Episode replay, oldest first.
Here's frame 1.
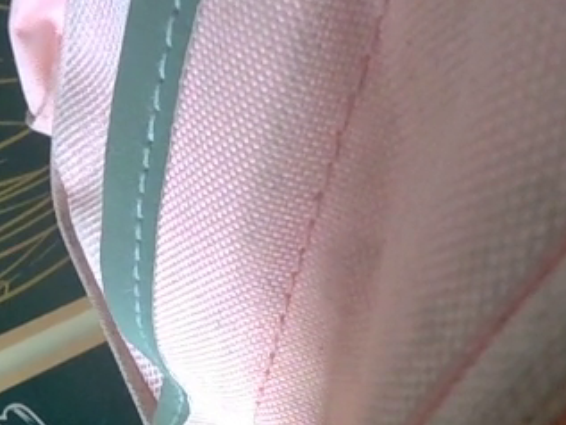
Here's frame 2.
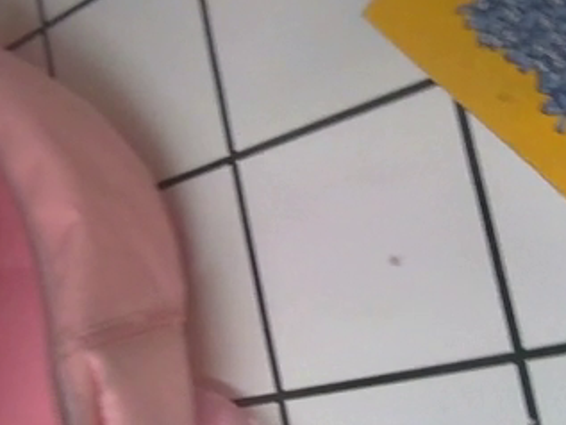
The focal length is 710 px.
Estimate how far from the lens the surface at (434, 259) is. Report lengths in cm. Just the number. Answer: 24.7
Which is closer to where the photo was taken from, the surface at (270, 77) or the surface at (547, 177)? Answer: surface at (547, 177)
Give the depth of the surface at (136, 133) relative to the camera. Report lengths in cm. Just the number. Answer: 33.1
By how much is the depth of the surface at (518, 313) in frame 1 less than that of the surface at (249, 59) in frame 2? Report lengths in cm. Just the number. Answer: 24.3
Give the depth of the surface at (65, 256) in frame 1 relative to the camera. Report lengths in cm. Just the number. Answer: 61.6
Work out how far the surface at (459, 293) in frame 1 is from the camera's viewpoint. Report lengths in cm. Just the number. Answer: 5.9
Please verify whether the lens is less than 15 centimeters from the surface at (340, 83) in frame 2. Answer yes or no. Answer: No.
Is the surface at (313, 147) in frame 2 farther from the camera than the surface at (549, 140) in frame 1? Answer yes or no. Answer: Yes.
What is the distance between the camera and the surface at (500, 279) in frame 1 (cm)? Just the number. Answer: 5.6
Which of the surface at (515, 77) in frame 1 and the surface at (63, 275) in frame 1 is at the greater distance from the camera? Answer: surface at (63, 275) in frame 1
